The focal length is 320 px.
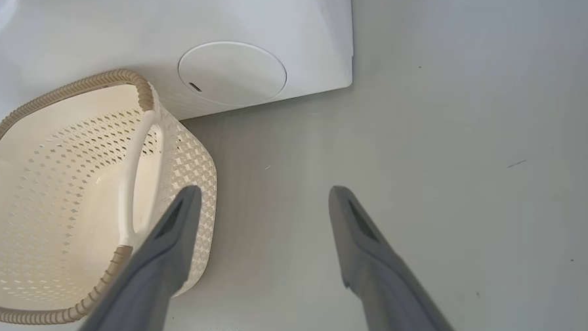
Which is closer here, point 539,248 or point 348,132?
point 539,248

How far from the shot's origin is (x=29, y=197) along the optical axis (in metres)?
0.385

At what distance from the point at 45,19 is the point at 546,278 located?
435 mm

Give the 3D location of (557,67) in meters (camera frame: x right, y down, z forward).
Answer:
(0.231, -0.086, 0.296)

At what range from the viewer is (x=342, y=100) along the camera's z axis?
357 mm

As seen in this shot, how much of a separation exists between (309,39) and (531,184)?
0.701ft

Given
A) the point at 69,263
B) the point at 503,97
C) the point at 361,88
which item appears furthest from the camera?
the point at 69,263

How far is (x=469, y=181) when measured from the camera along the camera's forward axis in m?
0.293

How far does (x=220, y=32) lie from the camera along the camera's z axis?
0.823 feet

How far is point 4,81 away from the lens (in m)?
0.308

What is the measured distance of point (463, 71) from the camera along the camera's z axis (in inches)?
12.71

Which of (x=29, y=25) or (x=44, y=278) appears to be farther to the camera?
(x=44, y=278)

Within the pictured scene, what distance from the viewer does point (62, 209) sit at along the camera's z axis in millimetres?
424

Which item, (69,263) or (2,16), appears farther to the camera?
(69,263)

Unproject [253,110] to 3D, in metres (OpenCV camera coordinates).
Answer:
(-0.049, -0.068, 0.394)

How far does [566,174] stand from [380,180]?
0.140 metres

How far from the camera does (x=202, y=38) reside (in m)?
0.257

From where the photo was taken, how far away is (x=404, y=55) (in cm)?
34.8

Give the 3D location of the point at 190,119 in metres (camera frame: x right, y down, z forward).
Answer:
(-0.141, -0.063, 0.426)

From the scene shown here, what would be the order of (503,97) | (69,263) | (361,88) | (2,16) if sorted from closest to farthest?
(2,16) < (503,97) < (361,88) < (69,263)

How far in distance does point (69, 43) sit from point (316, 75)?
230 mm

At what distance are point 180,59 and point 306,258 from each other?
0.224 m

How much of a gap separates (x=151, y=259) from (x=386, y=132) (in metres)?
0.292
